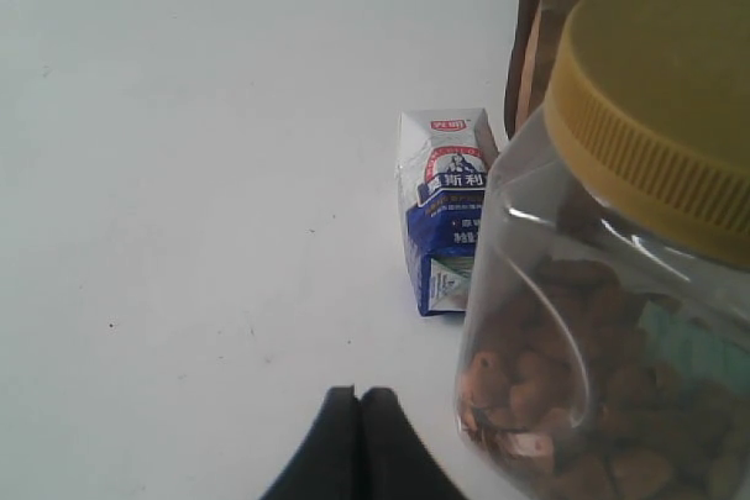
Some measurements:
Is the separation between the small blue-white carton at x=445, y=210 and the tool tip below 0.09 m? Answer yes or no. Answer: no
